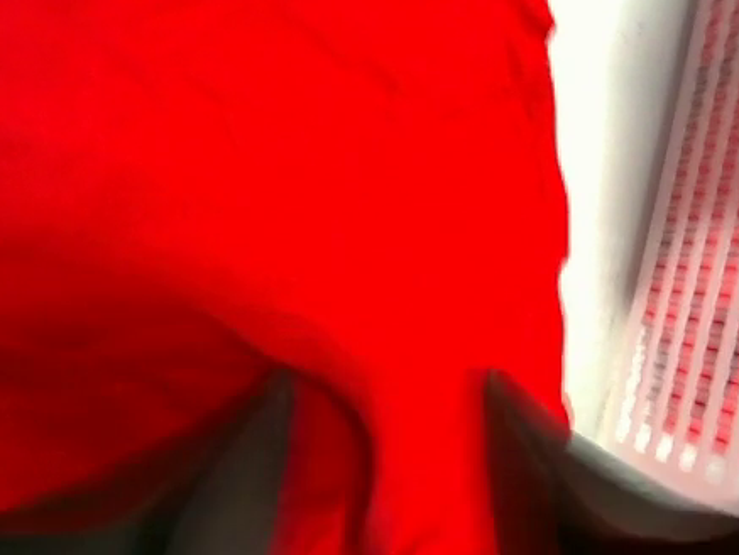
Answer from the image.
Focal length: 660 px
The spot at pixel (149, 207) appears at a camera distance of 7.8 inches.
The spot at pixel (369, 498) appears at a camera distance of 9.4 inches.
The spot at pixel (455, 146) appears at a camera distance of 9.7 inches.
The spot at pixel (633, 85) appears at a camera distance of 11.5 inches.
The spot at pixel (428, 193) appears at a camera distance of 9.6 inches.
